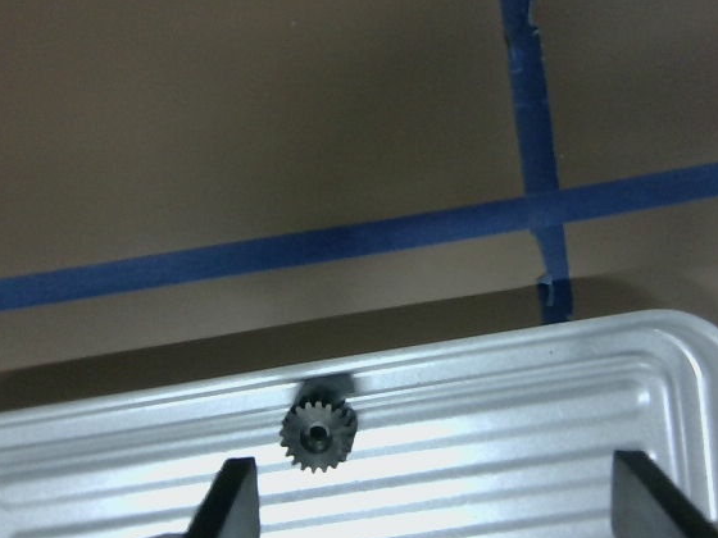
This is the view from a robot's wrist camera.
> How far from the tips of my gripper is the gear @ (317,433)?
roughly 1.4 inches
